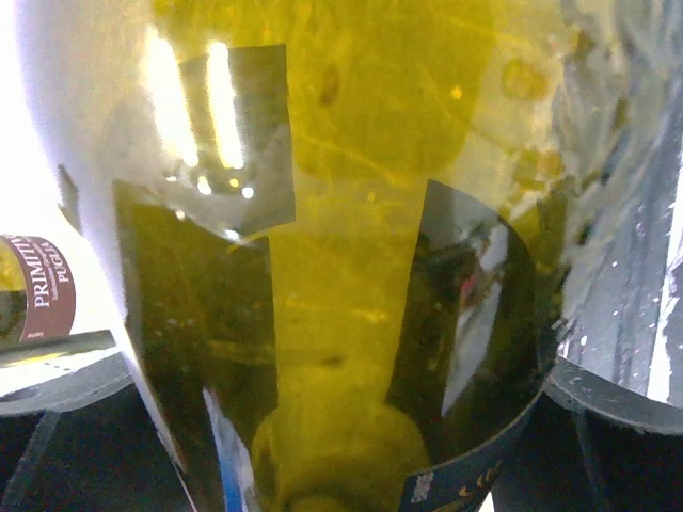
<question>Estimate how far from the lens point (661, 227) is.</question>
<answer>about 27.5 centimetres</answer>
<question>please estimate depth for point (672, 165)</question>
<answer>about 27.2 centimetres</answer>
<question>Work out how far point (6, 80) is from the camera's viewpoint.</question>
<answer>about 51.1 centimetres</answer>
